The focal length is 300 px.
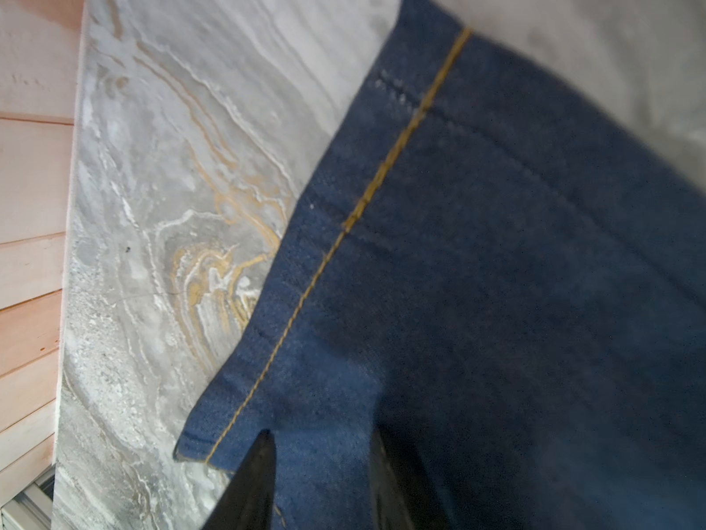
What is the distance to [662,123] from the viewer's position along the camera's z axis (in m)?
0.055

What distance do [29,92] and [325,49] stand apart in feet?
0.517

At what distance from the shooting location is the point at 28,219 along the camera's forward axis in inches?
5.89

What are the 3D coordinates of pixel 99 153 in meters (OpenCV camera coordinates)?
(-0.083, -0.034, 0.089)

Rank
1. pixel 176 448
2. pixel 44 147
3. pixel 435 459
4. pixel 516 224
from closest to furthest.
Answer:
pixel 516 224, pixel 435 459, pixel 176 448, pixel 44 147

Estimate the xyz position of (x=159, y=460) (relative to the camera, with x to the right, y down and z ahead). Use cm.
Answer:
(-9.9, 9.3, 13.9)

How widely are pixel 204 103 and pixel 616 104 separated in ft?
0.283

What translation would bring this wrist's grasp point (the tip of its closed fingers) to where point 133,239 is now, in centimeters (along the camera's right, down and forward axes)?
(-6.7, -6.1, 0.3)

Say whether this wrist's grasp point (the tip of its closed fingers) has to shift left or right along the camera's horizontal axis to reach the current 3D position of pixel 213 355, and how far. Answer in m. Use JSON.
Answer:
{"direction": "left", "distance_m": 0.041}

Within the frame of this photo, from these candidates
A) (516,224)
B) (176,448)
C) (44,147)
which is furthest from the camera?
(44,147)

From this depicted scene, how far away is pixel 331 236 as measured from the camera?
0.075 metres

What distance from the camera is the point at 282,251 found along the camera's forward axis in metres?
0.081

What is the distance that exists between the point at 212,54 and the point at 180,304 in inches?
2.89

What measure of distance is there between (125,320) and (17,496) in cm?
36.7

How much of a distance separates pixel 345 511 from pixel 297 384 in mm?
49

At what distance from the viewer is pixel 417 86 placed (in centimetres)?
6.1

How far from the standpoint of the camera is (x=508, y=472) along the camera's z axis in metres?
0.079

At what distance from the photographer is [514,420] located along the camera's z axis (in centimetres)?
7.5

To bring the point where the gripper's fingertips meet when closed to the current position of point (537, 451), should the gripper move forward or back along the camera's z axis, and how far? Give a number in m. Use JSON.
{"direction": "back", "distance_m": 0.018}

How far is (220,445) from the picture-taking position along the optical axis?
108 millimetres

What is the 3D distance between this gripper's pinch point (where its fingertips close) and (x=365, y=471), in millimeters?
16

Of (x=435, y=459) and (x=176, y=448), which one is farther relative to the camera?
(x=176, y=448)

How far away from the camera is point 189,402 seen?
117mm

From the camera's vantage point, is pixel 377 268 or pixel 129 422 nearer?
pixel 377 268

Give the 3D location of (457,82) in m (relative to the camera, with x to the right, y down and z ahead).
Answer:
(0.019, -0.032, 0.059)

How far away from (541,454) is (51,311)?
292 mm

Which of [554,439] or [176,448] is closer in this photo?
[554,439]
